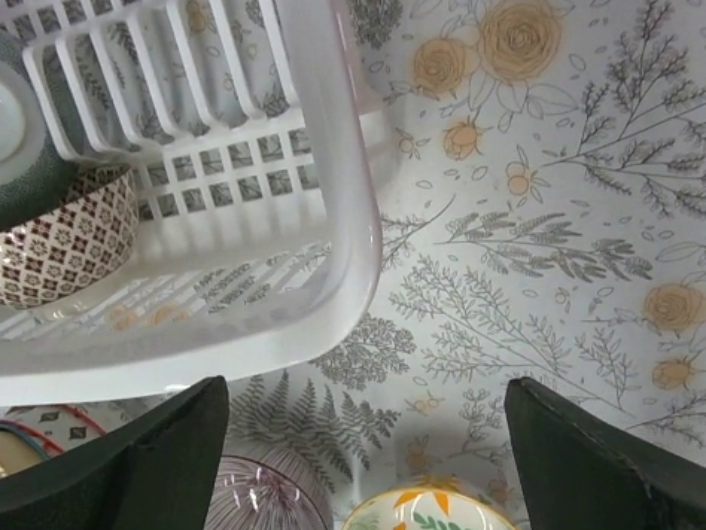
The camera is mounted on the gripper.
The surface at (0, 97) — depth? Answer: The estimated depth of the surface at (0, 97) from the camera is 0.305 m.
Using depth, how far is the surface at (0, 97) from the surface at (699, 502)? Answer: The Euclidean distance from the surface at (0, 97) to the surface at (699, 502) measures 0.346 m.
Which sits closer to the camera, the surface at (650, 352) or the surface at (118, 495), in this frame? Answer: Checking the surface at (650, 352) against the surface at (118, 495), the one with less depth is the surface at (118, 495).
Quick check: how far is the surface at (650, 352) from the surface at (392, 48)? Answer: The real-world distance between the surface at (650, 352) and the surface at (392, 48) is approximately 0.217 m.
